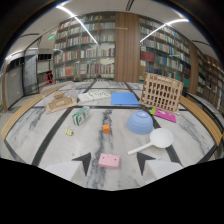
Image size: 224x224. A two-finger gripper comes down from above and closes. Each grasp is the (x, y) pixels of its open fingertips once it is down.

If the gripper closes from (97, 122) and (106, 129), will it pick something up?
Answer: No

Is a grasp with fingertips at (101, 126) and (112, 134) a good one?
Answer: Yes

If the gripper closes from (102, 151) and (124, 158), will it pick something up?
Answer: No

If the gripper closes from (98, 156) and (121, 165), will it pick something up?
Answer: Yes

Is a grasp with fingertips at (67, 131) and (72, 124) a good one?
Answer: No

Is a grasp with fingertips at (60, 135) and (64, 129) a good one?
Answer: No

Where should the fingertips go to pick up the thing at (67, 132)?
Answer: [[67, 137], [72, 130]]

